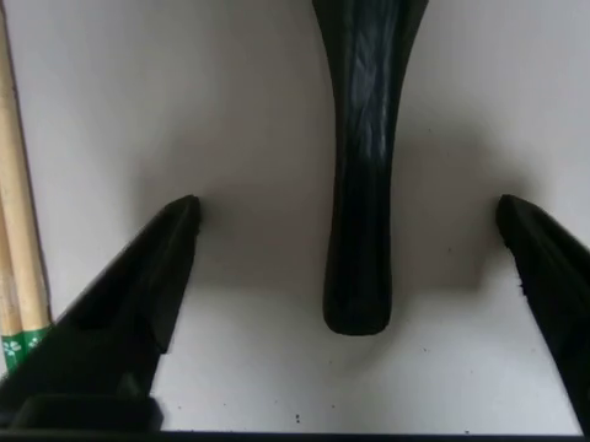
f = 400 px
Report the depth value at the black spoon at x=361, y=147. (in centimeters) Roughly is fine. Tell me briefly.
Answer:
Somewhere near 11 centimetres.
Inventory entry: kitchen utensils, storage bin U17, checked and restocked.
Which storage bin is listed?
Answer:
The listed storage bin is U17.
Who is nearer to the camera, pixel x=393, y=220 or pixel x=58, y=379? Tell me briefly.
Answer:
Should be pixel x=58, y=379.
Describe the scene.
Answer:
A glossy black utensil with a slim handle lies on a pale surface, with its wider end cut off at the top of the photo. Two thin light-brown sticks with green ends lie along the left edge. Dark gripper fingers reach in from both sides.
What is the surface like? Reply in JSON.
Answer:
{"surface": "flat and plain, with a few small dark specks", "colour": "pale grey or white"}
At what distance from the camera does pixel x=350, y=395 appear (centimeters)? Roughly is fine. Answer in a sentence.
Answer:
It's about 14 centimetres away.
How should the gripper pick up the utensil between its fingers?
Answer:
Close the fingers gently on both sides of its narrow handle, then lift slowly.
